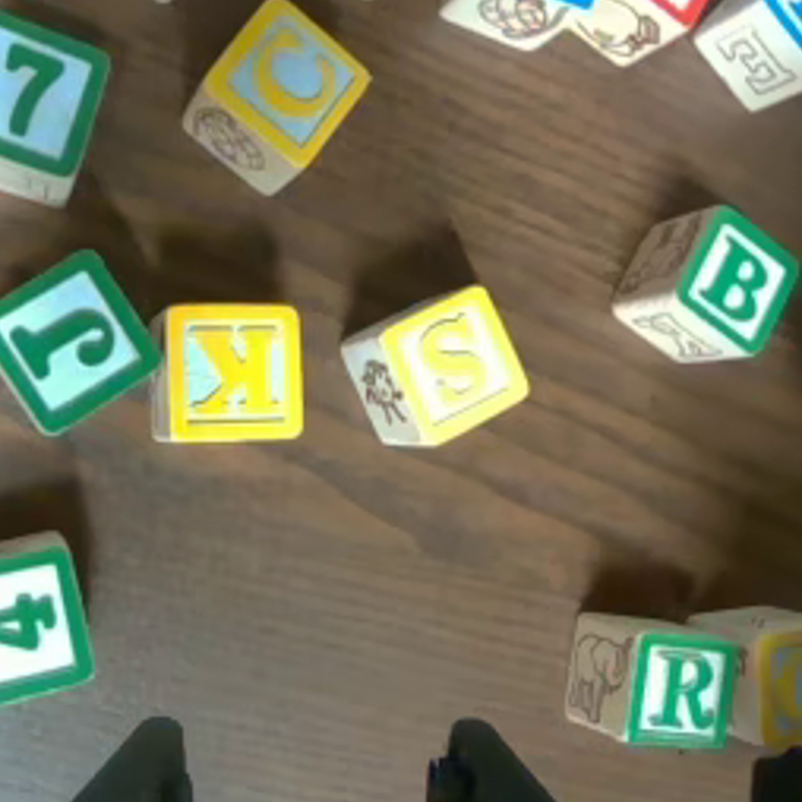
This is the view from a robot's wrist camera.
- Not the length, the width: how wide is the yellow cube near (434, 364)?
- 0.039m
